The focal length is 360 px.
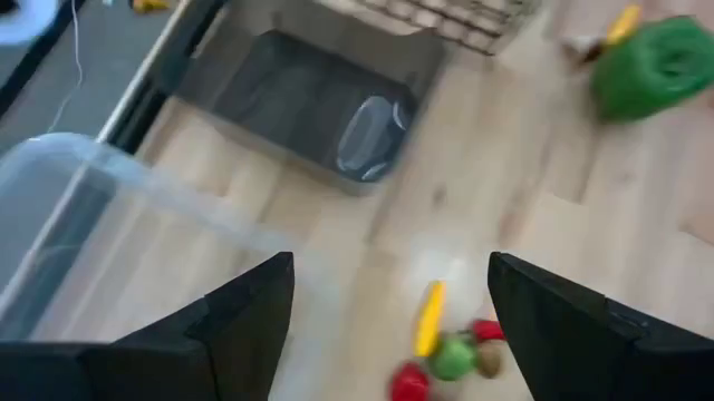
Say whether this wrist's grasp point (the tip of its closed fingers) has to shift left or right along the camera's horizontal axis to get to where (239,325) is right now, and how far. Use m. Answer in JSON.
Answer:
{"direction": "left", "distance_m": 0.033}

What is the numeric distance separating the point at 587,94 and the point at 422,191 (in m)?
0.20

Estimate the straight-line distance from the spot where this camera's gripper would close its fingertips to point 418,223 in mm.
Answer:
222

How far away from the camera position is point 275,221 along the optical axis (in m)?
0.33

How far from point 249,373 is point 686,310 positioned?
15.61 inches

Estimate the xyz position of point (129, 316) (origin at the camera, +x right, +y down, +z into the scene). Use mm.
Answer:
(-198, 97, 308)

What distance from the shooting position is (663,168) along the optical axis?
0.34m

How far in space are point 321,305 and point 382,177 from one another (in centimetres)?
12.6

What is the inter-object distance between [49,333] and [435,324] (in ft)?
1.07

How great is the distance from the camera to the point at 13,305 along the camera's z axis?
0.30 metres

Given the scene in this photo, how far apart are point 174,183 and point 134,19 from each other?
0.18m

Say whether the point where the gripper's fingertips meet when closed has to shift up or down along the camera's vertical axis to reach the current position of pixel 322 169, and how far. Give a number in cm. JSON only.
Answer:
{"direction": "up", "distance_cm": 4.9}

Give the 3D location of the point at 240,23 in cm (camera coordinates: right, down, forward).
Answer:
(-12.0, -18.0, 35.9)

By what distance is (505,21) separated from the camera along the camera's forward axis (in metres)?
0.37

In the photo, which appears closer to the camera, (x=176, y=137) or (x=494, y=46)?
(x=176, y=137)

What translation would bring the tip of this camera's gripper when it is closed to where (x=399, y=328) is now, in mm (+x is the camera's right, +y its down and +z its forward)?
(24, 87, 199)

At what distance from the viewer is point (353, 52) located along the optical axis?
34.5 centimetres

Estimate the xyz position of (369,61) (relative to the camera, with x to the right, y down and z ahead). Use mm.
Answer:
(9, -136, 346)

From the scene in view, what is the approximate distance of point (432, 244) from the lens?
0.32 meters

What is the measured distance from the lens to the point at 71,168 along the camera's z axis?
13.02 inches

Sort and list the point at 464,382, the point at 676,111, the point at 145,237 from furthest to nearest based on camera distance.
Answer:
the point at 676,111, the point at 145,237, the point at 464,382

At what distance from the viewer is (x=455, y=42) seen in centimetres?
36.5

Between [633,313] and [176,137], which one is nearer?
[633,313]

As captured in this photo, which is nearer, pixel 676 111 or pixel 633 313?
pixel 633 313

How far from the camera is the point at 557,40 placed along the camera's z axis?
1.205ft

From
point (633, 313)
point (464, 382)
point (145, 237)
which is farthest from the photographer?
point (145, 237)

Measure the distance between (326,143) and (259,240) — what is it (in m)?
0.11
